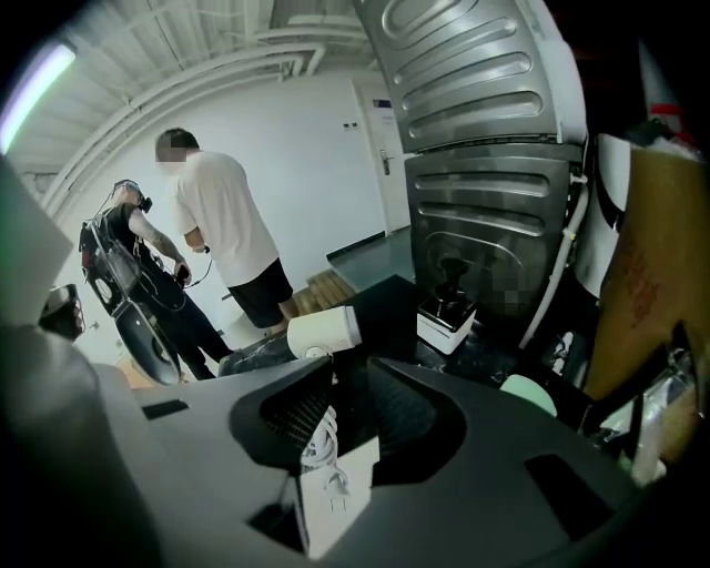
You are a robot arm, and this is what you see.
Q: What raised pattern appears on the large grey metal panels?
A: Elongated, rounded horizontal ridges
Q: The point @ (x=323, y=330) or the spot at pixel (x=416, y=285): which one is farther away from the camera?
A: The spot at pixel (x=416, y=285) is the farther one.
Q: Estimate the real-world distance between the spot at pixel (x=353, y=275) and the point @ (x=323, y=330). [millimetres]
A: 1446mm or so.
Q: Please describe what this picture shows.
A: A fisheye view over a dark gripper shows two people standing near a white wall, one of them wearing a headset and a backpack-like rig, with large grey metal panels and assorted objects nearby.
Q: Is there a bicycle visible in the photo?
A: No, there is no bicycle visible in the photo.
